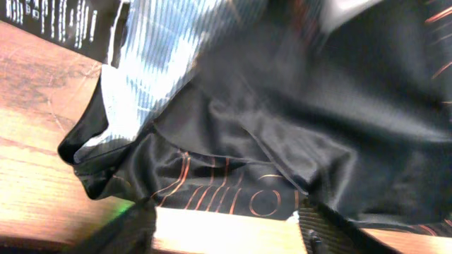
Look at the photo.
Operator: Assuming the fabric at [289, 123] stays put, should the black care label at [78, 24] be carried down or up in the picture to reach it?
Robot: down
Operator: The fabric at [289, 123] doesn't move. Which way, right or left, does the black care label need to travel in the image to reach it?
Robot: right
